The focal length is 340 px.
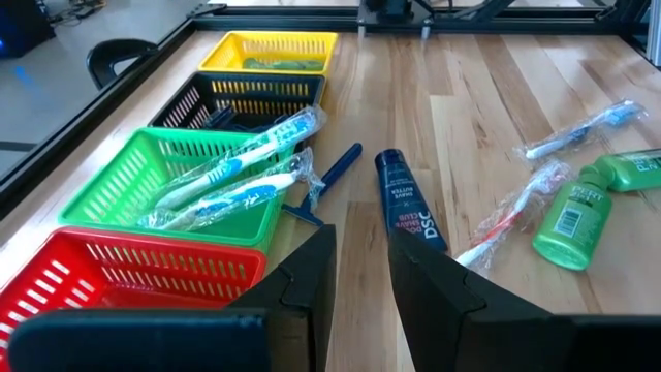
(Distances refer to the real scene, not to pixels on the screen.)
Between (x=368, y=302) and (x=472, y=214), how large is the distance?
12.5 centimetres

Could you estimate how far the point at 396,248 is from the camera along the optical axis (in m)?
0.094

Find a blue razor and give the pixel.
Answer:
(322, 183)

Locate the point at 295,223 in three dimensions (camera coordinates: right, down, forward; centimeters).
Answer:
(-3.2, 3.0, 29.3)

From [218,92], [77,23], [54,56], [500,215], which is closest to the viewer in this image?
[500,215]

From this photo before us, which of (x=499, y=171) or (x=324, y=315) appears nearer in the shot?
(x=324, y=315)

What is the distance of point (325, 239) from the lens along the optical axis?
0.094 m

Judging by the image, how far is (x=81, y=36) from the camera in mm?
2947

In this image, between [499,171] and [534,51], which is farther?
[534,51]

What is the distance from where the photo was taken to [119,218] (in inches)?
10.88

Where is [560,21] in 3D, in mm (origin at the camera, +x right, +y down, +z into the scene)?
(377, -278, 548)

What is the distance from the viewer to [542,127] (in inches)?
14.83

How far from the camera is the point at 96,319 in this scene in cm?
3.5

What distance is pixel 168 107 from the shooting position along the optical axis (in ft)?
1.110

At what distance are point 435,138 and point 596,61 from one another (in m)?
0.321

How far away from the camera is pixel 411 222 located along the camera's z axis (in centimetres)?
27.5

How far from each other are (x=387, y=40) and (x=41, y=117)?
2409 mm

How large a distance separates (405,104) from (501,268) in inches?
9.33
